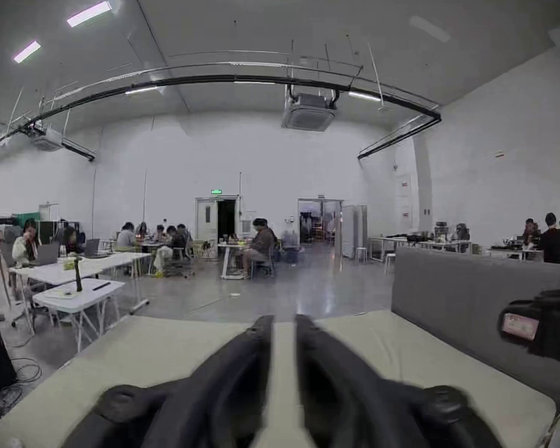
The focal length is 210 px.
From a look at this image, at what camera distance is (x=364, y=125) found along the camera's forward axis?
24.462 ft

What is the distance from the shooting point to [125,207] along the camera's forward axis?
252.70 inches

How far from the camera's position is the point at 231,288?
12.280ft

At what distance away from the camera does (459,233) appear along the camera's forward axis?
4.28m

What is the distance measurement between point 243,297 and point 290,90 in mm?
3769

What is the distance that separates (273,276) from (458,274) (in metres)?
4.09

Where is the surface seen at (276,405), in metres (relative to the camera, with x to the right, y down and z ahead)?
(-0.011, 0.668, 0.607)

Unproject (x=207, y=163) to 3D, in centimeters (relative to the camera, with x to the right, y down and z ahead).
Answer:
(-244.6, -204.5, 681.9)

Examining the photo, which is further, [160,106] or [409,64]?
[160,106]

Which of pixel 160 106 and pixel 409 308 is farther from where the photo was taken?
pixel 160 106

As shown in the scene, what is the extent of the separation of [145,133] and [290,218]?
20.572ft

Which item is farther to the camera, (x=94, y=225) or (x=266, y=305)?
(x=94, y=225)

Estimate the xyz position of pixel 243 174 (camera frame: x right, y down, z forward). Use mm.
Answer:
(-1207, -1654, 6976)

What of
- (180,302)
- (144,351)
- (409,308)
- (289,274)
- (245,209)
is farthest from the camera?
(245,209)

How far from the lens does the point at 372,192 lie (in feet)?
24.57

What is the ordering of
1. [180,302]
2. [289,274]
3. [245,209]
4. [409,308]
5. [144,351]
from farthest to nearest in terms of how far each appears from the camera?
[245,209], [289,274], [180,302], [409,308], [144,351]

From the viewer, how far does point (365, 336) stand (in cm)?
109.4

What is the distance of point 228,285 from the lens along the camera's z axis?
12.976ft

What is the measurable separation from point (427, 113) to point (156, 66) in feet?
21.36

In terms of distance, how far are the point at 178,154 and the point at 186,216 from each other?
2208 millimetres

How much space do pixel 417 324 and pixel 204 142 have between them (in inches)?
296.09

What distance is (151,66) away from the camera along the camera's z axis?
3697 millimetres

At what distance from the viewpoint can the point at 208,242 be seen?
21.286 ft
